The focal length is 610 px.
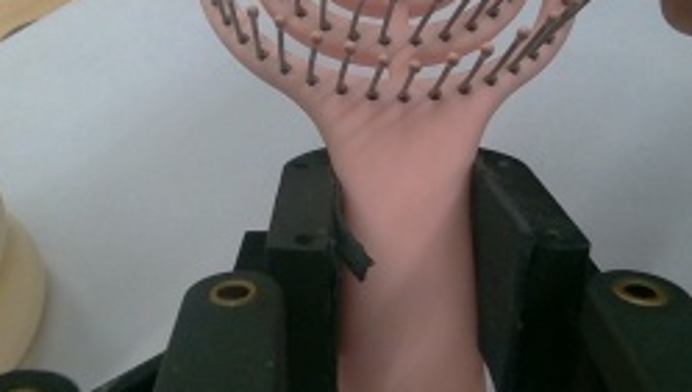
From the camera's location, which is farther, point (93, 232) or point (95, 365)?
point (93, 232)

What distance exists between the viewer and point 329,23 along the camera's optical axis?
0.275ft

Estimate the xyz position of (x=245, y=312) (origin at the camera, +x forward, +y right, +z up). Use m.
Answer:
(0.067, -0.011, -0.013)

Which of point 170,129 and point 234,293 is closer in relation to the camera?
point 234,293

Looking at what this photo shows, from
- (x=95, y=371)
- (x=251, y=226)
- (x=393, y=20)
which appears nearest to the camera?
(x=393, y=20)

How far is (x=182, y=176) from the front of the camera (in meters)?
0.271

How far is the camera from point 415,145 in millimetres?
86

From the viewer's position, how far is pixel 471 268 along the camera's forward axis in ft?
0.298

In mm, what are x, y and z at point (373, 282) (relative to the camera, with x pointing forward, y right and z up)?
(88, 4, -13)

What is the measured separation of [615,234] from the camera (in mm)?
241

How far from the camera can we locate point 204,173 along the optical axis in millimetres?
271

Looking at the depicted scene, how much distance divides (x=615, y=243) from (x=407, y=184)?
0.596 feet

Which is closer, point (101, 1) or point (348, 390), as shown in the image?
point (348, 390)

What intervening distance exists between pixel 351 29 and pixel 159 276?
0.177 m

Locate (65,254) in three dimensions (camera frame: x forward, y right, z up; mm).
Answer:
(244, -114, -24)

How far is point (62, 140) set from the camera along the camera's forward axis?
290mm

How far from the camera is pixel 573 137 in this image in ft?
0.910

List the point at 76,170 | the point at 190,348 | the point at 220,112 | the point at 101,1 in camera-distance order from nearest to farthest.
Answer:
1. the point at 190,348
2. the point at 76,170
3. the point at 220,112
4. the point at 101,1

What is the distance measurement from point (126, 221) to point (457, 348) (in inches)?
7.79

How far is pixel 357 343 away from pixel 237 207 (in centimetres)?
17.7

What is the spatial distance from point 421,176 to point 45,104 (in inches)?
11.12

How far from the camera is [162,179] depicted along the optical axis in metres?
0.270

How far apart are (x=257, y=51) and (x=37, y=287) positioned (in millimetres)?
168
